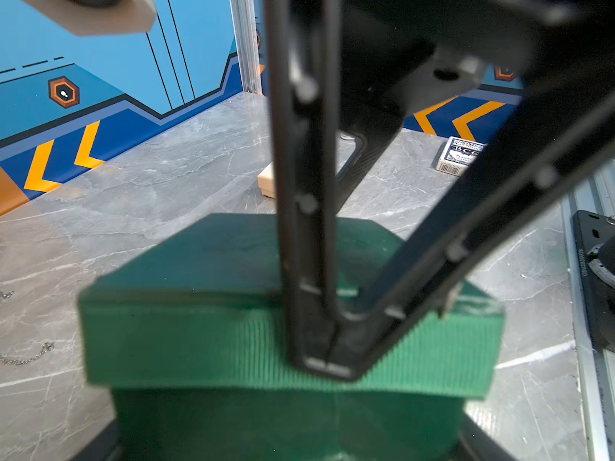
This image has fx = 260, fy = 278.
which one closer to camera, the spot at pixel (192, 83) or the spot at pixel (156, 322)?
The spot at pixel (156, 322) is closer.
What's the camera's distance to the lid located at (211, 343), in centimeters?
It's about 5.1 centimetres away.
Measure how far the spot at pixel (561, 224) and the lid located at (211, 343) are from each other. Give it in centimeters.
It's about 48.7 centimetres.
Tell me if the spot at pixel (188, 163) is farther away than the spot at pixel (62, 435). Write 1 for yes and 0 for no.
1
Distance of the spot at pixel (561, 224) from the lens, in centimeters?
About 37.3 centimetres from the camera.
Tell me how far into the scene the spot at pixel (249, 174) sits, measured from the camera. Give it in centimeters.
Roughly 44.6 centimetres from the viewpoint.
